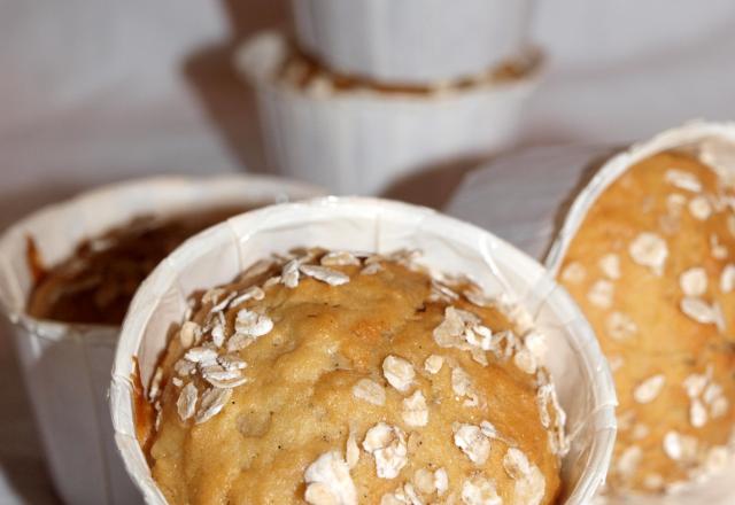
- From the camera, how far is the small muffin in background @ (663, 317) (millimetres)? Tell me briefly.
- Estimated at 256mm.
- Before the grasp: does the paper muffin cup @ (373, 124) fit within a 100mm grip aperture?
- Yes.
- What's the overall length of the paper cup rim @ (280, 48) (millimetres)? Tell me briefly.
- Maybe 69mm.
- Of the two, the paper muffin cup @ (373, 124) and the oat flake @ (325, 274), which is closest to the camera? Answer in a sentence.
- The closer one is the oat flake.
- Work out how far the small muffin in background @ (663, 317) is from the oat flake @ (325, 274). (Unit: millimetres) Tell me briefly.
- Around 60mm, point to point.
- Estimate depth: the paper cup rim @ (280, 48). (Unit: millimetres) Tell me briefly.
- 366mm from the camera.
